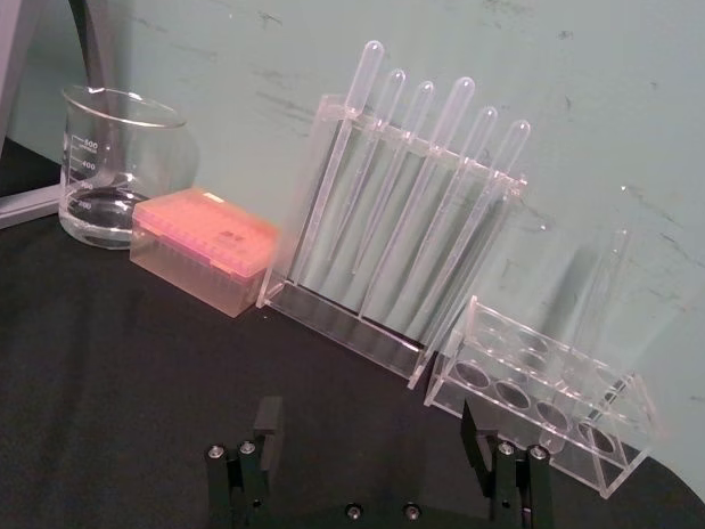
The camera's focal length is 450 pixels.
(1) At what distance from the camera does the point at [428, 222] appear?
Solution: The camera sees the point at [428, 222] at a depth of 39.1 cm.
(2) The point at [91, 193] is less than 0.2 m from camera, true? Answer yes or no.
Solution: no
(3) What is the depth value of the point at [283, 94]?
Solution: The point at [283, 94] has a depth from the camera of 39.6 cm.
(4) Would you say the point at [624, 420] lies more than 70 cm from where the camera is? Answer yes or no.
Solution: no
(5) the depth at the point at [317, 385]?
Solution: In this image, the depth of the point at [317, 385] is roughly 33.8 cm.
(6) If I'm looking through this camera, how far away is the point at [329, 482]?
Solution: Looking through the camera, the point at [329, 482] is about 27.1 cm away.
